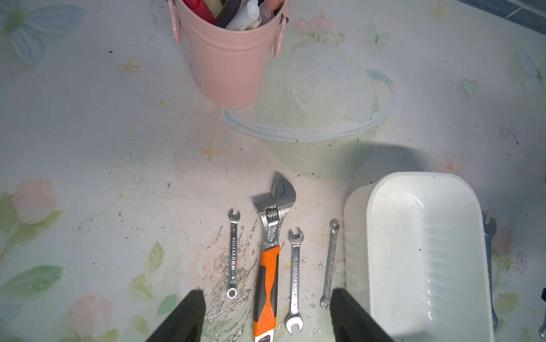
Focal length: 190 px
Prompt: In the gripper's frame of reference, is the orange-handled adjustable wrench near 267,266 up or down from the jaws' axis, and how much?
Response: In the end effector's frame, the vertical correction needed to align with the orange-handled adjustable wrench near 267,266 is 4.1 inches down.

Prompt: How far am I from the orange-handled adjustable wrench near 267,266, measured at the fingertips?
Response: The orange-handled adjustable wrench near 267,266 sits 5.8 inches from the gripper's fingertips.

